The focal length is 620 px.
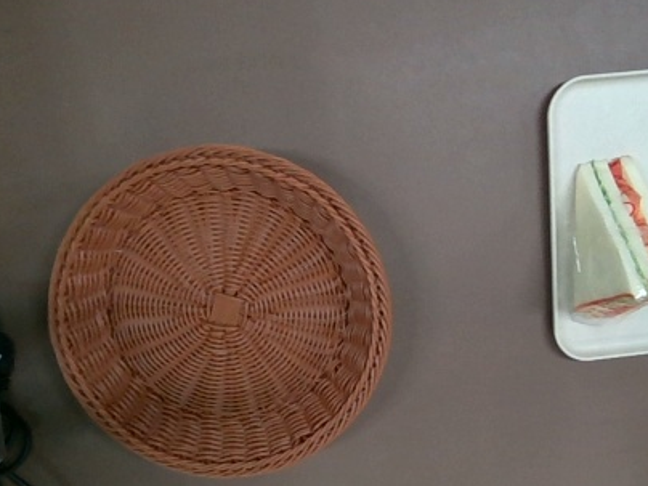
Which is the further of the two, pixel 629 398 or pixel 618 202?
pixel 629 398

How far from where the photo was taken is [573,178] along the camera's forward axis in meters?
0.57

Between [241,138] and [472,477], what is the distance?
404mm

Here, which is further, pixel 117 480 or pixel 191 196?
pixel 117 480

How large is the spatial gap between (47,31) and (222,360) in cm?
32.4

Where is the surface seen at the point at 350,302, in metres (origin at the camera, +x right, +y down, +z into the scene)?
(0.025, 0.055, 0.566)

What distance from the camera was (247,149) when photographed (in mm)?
513

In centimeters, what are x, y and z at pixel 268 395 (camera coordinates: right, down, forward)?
(-5.3, 14.6, 58.7)

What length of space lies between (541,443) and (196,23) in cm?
51.6

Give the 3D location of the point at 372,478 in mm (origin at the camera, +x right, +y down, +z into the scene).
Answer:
(50, 240, 614)

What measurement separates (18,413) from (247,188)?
1.040 ft

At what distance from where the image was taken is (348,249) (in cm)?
54.0

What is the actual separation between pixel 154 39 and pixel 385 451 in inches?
17.33

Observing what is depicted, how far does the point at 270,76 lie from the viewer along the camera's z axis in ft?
1.84

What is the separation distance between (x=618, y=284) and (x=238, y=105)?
36.0cm

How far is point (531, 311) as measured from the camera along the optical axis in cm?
59.2

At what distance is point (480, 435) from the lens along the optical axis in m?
0.61

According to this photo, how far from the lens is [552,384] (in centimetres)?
60.2

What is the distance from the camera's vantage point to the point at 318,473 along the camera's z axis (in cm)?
61.3

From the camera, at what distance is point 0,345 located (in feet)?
1.88
